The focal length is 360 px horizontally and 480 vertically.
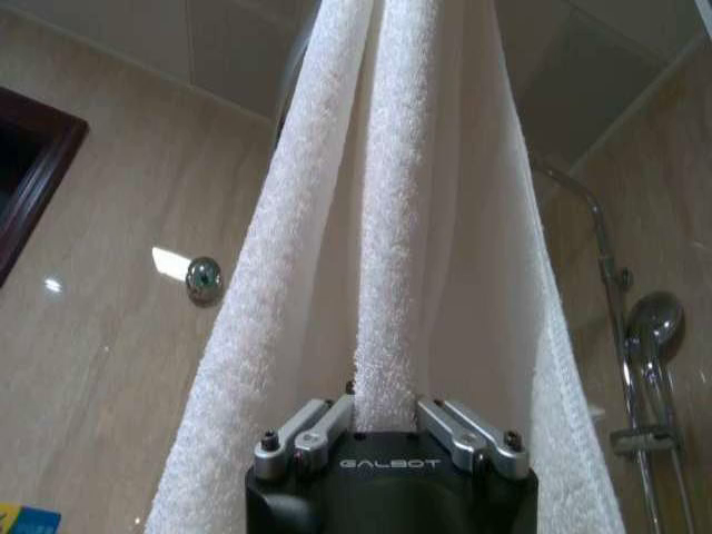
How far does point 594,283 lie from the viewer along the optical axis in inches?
35.95

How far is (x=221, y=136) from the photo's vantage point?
43.63 inches

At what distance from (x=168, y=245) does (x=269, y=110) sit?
17.51 inches

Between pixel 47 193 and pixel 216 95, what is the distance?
0.485 meters

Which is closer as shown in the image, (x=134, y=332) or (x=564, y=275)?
(x=134, y=332)

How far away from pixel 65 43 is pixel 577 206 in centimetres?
152.7

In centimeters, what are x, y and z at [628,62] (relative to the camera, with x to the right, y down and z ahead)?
(64.5, -37.9, 87.0)

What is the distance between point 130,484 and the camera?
0.746 meters

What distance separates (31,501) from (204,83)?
88.2 cm

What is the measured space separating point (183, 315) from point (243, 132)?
1.574ft

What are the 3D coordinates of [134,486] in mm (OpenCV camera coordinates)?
(-469, 332, 745)

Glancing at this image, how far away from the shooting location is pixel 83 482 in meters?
0.726

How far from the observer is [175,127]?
1071mm

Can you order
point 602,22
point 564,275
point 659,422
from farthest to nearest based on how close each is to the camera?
point 564,275 → point 602,22 → point 659,422

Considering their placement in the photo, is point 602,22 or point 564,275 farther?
point 564,275

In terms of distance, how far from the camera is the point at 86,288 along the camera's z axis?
85.1 centimetres

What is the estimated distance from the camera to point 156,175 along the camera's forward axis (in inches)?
39.57

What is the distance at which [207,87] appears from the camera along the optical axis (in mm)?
1114

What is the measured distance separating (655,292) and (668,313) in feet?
0.178

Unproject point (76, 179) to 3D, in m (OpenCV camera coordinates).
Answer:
(-0.739, -0.182, 0.936)

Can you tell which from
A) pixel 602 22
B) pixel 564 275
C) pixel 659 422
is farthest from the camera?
pixel 564 275

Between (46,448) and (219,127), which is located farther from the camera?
(219,127)

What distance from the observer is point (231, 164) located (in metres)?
1.085
